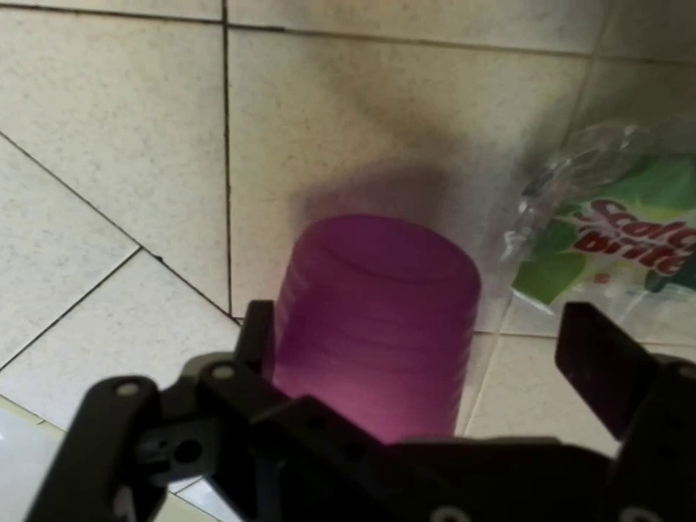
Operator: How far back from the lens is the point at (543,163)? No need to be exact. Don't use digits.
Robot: Eighteen centimetres
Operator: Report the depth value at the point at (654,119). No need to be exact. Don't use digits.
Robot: Eighteen centimetres
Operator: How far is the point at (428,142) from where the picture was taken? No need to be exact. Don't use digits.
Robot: Seventeen centimetres
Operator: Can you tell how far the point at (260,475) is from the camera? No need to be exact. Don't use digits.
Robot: Ten centimetres
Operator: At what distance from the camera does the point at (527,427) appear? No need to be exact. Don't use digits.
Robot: Twenty-six centimetres
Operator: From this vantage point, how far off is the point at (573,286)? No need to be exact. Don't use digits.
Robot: Nineteen centimetres
